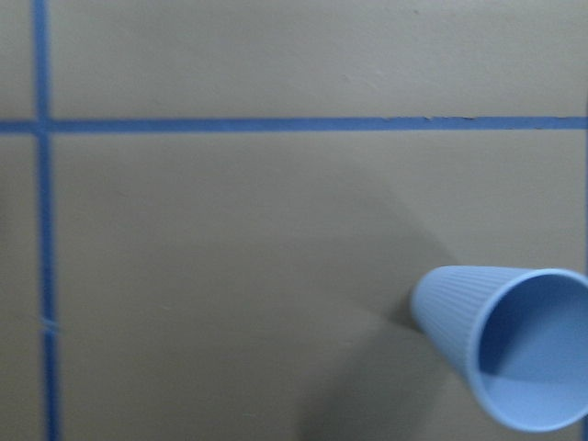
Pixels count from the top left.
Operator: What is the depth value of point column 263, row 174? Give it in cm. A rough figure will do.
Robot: The camera is 28 cm from point column 263, row 174.
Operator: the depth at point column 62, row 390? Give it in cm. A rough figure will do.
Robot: Close to 28 cm.
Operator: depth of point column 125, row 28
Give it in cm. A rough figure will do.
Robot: Around 27 cm.
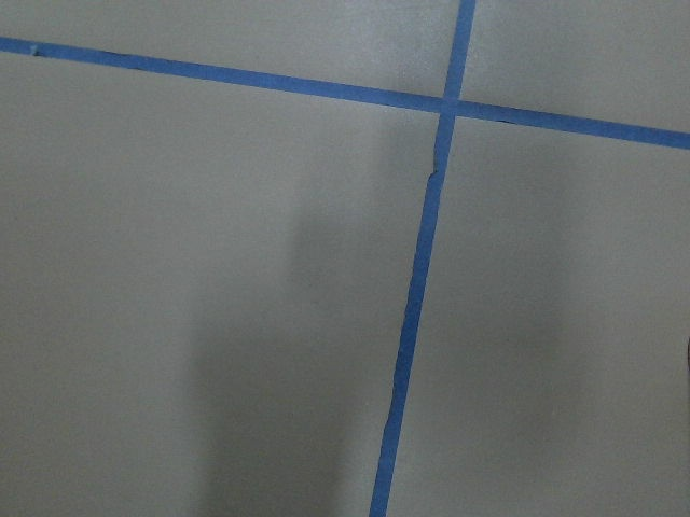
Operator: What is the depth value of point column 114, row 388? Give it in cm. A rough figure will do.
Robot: The camera is 33 cm from point column 114, row 388.
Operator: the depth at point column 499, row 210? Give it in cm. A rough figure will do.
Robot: Close to 31 cm.
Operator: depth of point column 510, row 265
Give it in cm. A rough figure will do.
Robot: Around 31 cm.
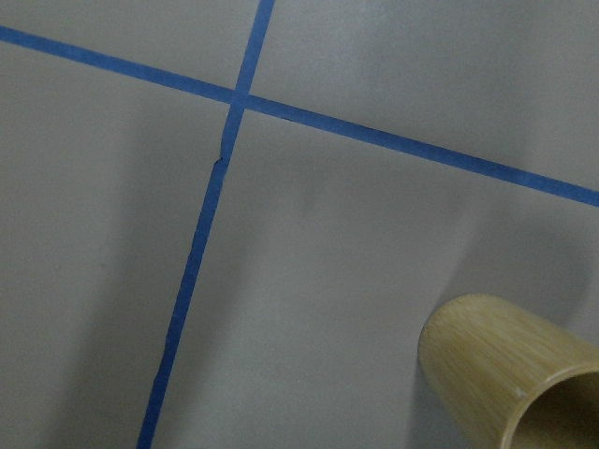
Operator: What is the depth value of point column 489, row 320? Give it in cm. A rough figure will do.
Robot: The camera is 24 cm from point column 489, row 320.
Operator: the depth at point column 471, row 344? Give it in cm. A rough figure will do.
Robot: Close to 23 cm.
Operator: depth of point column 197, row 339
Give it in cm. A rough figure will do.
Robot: Around 31 cm.
